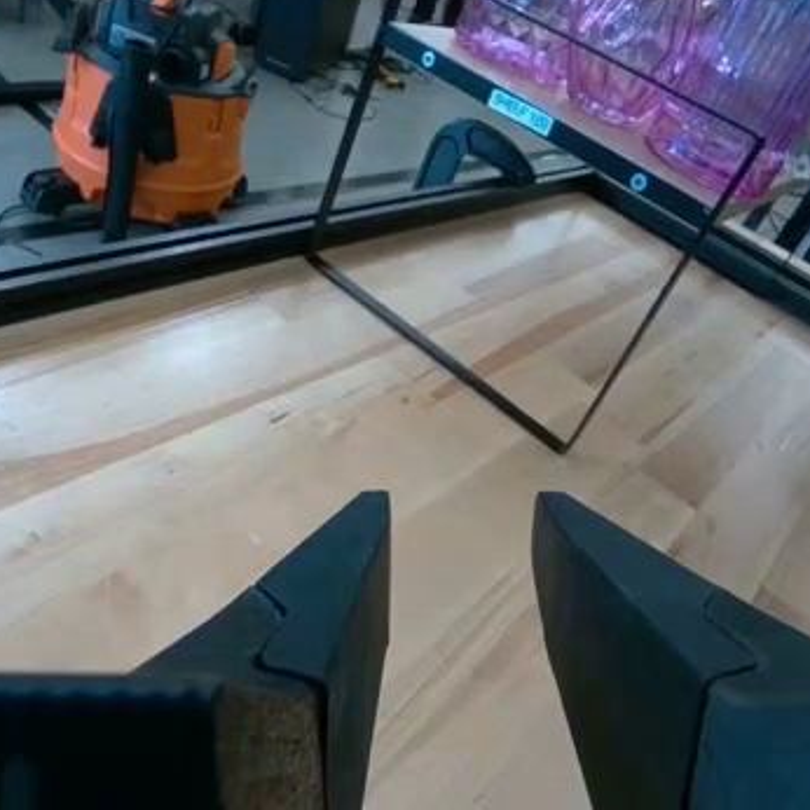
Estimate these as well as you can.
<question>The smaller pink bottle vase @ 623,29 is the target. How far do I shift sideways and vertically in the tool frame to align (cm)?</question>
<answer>right: 9.3 centimeters / up: 9.7 centimeters</answer>
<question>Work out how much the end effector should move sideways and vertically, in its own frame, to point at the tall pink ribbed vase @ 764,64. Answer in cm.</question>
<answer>right: 14.6 centimeters / up: 7.9 centimeters</answer>
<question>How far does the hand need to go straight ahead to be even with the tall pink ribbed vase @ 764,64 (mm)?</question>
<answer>262 millimeters</answer>
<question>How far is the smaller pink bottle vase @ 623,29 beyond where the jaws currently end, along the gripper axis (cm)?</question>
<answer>29.9 centimeters</answer>
